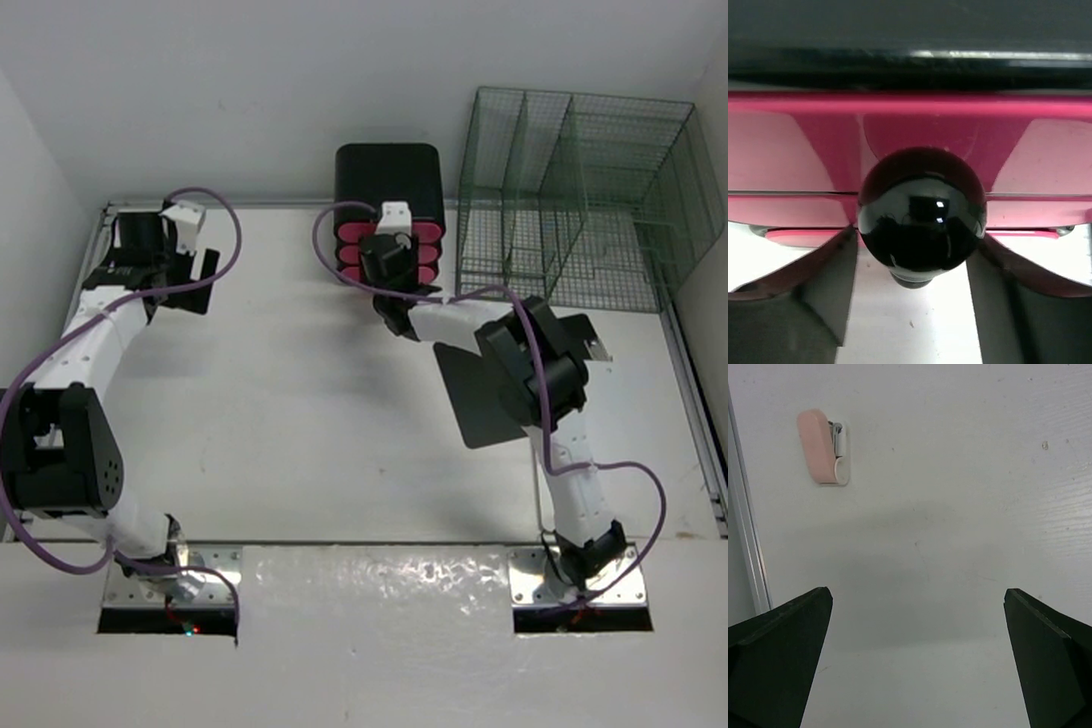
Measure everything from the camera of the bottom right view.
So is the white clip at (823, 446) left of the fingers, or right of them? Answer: That's left.
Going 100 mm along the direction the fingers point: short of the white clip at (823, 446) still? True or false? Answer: True
